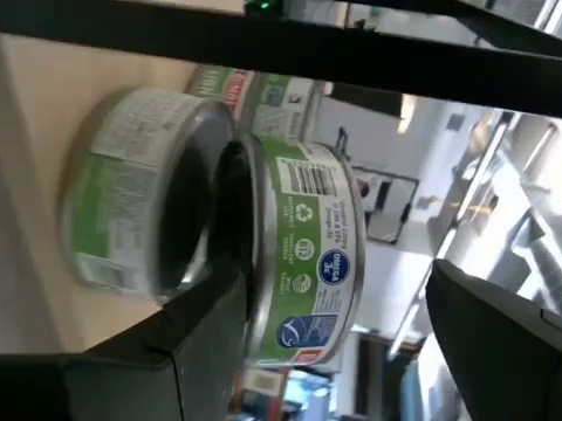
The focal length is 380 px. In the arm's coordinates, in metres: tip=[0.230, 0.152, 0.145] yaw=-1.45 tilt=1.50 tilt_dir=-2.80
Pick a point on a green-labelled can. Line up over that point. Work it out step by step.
Green-labelled can: at (158, 132)
Spot straight below the gripper: (24, 187)
Gap right in the image ≈ 0.025 m
Gap up in the image ≈ -0.014 m, after correcting for the viewing angle (in raw pixels, the point is above the landing spot)
Image right, in the arm's axes = (cos(yaw), sin(yaw)) = (cos(-1.45), sin(-1.45)) = (0.121, -0.993)
Image up, in the arm's axes = (-sin(yaw), cos(yaw)) = (0.993, 0.121)
Move = gap right · image right + gap up · image up = 0.025 · (0.121, -0.993) + (-0.014) · (0.993, 0.121) = (-0.011, -0.027) m
Goal = tip + move = (0.230, 0.152) + (-0.011, -0.027) = (0.219, 0.125) m
Distance to move = √((-0.011)² + (-0.027)²) = 0.029 m
Lined up already (within 0.02 m)? 0.029 ≥ 0.02, so no
